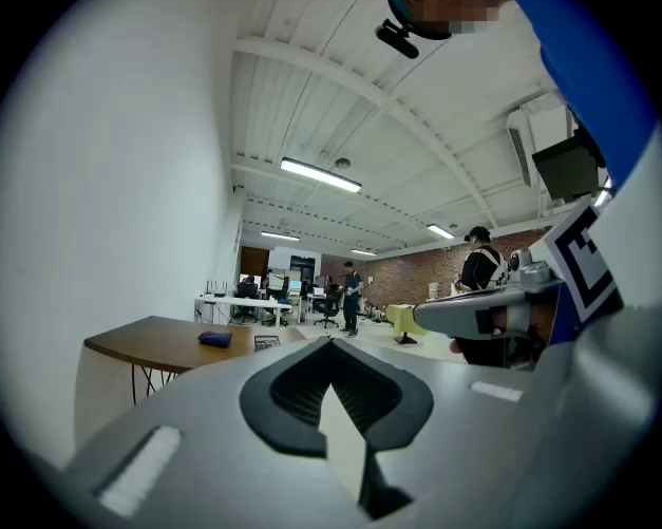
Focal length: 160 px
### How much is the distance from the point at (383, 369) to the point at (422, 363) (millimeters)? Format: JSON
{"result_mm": 20}

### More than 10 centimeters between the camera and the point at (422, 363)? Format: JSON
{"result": false}

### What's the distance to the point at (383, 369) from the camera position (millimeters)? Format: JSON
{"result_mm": 68}

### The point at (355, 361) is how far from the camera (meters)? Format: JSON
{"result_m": 0.082}

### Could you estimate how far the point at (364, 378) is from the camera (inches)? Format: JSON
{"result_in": 2.9}

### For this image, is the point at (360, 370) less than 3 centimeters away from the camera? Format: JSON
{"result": false}

